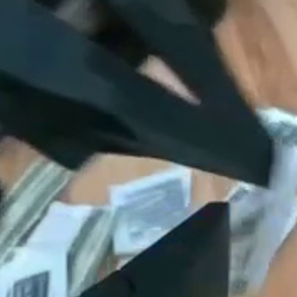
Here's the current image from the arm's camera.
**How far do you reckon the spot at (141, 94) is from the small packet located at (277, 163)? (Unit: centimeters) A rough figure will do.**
It comes to 3 cm.

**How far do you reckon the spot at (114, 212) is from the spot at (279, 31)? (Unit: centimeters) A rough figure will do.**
It comes to 18 cm.

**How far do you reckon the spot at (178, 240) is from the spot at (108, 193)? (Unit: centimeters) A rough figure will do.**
It comes to 24 cm.

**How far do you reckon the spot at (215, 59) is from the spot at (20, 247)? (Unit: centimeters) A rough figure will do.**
It comes to 23 cm.

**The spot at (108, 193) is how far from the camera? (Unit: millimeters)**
I'd say 333 mm.

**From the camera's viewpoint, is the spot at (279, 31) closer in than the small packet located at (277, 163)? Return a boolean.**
false

